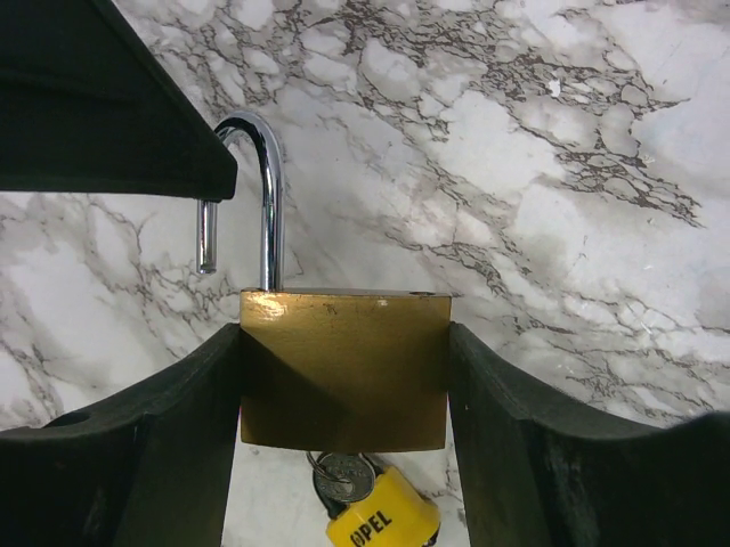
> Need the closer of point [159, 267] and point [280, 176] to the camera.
point [280, 176]
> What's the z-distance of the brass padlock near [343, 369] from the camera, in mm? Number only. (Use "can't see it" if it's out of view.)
136
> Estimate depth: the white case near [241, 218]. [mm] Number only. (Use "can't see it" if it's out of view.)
can't see it
